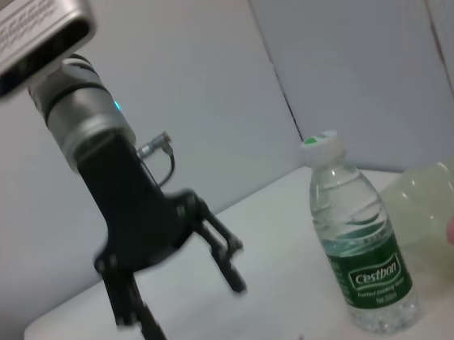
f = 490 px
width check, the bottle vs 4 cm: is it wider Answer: Yes
